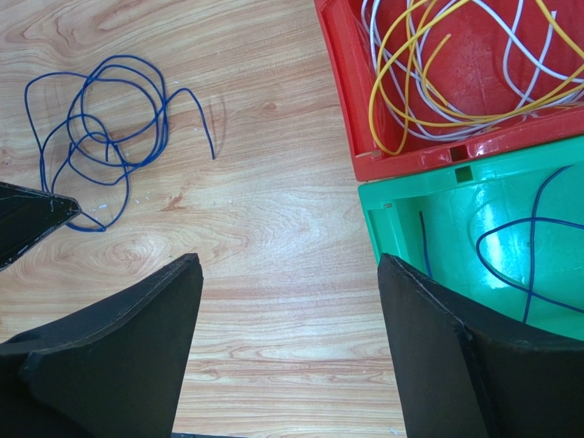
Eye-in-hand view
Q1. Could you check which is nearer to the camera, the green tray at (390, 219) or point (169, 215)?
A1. green tray at (390, 219)

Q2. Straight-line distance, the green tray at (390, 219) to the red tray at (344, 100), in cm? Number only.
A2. 7.5

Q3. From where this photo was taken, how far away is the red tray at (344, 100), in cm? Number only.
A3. 23.3

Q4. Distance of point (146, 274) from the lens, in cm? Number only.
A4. 33.8

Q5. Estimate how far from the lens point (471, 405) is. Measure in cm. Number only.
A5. 7.1

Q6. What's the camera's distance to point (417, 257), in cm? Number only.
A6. 23.6

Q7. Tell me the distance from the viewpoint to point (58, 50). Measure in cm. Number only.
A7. 33.6

